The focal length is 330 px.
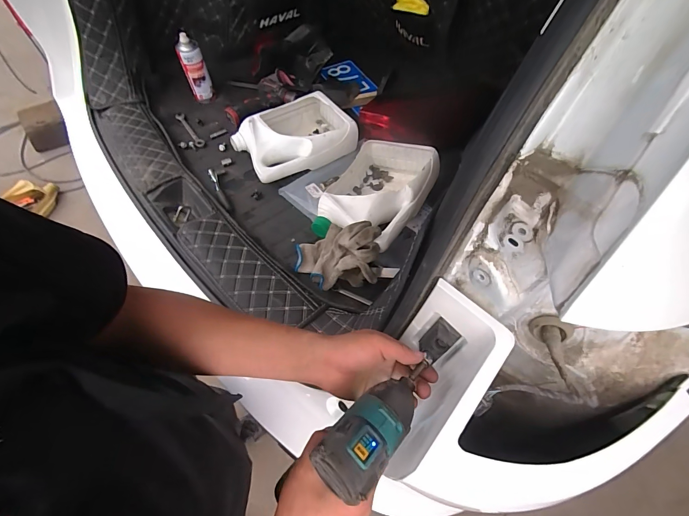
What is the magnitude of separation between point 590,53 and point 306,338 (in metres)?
0.354

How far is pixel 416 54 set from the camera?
3.177ft

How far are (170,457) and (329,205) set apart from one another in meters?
0.540

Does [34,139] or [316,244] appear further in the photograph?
[34,139]

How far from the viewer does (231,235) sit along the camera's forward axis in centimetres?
73.2

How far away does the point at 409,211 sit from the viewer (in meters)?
0.705

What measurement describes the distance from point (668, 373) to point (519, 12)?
739 millimetres

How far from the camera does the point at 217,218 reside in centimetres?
75.3

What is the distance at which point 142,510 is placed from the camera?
0.818 ft

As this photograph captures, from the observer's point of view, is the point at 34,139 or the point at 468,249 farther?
the point at 34,139

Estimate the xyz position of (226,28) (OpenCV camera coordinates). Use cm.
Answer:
(-37.5, -72.7, 104.2)

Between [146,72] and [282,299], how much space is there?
89.7 cm

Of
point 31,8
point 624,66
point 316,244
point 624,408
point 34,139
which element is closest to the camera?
point 624,66

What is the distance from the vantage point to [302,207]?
2.725 ft

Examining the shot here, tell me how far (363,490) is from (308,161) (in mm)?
744

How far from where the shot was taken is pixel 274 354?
1.163ft

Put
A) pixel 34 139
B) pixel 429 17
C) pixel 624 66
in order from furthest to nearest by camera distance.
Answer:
pixel 34 139
pixel 429 17
pixel 624 66

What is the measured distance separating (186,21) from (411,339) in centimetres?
119.8

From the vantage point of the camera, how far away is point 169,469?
0.942 ft

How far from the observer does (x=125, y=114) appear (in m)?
0.924

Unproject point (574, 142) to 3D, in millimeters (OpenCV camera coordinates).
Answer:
(187, -94, 267)

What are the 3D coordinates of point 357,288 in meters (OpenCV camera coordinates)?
(0.028, 0.068, 0.725)
